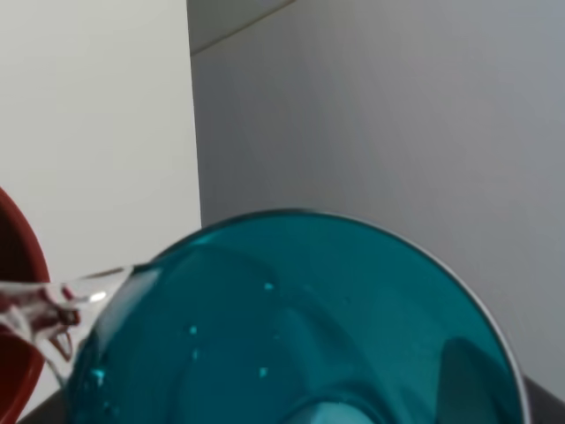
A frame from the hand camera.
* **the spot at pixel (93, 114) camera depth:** 27.2 centimeters
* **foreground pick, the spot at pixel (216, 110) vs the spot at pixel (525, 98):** the spot at pixel (525, 98)
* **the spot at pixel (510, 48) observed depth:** 35.8 centimeters
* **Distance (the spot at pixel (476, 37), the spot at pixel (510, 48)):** 2.5 centimeters
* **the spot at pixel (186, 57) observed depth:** 33.4 centimeters
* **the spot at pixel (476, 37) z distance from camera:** 37.1 centimeters
